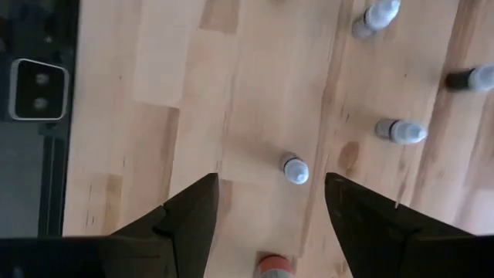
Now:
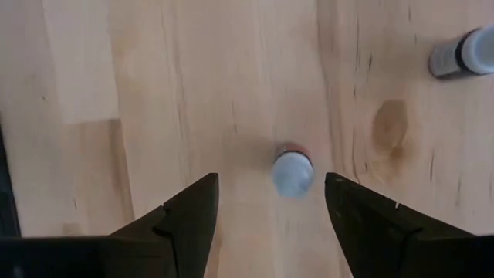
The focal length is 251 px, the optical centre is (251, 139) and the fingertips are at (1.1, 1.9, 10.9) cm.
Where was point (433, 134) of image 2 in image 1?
[369, 166]
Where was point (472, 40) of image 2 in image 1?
[397, 125]
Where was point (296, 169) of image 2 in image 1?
[302, 170]
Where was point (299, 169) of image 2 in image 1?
[303, 170]
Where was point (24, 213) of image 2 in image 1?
[74, 157]
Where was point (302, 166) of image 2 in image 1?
[305, 169]
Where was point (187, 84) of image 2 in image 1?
[235, 99]
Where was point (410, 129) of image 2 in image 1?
[358, 160]
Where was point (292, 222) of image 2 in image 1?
[281, 202]
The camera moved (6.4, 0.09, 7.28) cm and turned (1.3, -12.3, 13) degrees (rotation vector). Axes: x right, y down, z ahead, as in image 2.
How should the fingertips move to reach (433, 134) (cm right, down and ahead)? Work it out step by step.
Match in image 1: (369, 166)
Lens distortion: small
With the camera's turn undone = (369, 166) rotated by (-1.3, 12.3, -13) degrees = (448, 138)
Shift in x = 448 − 433 = 15 px
Pixels from centre = 448 − 251 = 197 px
Depth = (focal length × move right − pixels from centre × move ahead) ÷ shift = (251 × 6.4 − 197 × 7.28) ÷ 15 = (1606.4 − 1434.16) ÷ 15 = 172.24 ÷ 15 = 11.5 cm
Right of the camera = (x − centre x) × depth ÷ focal length = (433 − 251) × 11.5 ÷ 251 = 8.3 cm
Down from the camera = (y − centre y) × depth ÷ focal length = (134 − 139) × 11.5 ÷ 251 = -0.2 cm
Offset = (right, down, depth) − fingertips = (8.3, -0.2, 11.5) − (1.1, 1.9, 10.9) = (7.2, -2.1, 0.6) cm
Between the fingers? no
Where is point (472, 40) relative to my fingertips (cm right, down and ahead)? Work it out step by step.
Match in image 1: (397, 125)
Lens distortion: small
With the camera's turn undone = (397, 125) rotated by (-1.3, 12.3, -13) degrees = (472, 84)
Shift in y = 84 − 40 = 44 px
Pixels from centre = 84 − 139 = -55 px
Depth = (focal length × move down − pixels from centre × move ahead) ÷ shift = (251 × 0.09 − (-55) × 7.28) ÷ 44 = (22.59 − (-400.4)) ÷ 44 = 422.99 ÷ 44 = 9.6 cm
Right of the camera = (x − centre x) × depth ÷ focal length = (472 − 251) × 9.6 ÷ 251 = 8.5 cm
Down from the camera = (y − centre y) × depth ÷ focal length = (40 − 139) × 9.6 ÷ 251 = -3.8 cm
Offset = (right, down, depth) − fingertips = (8.5, -3.8, 9.6) − (1.1, 1.9, 10.9) = (7.4, -5.7, -1.3) cm
Between the fingers? no
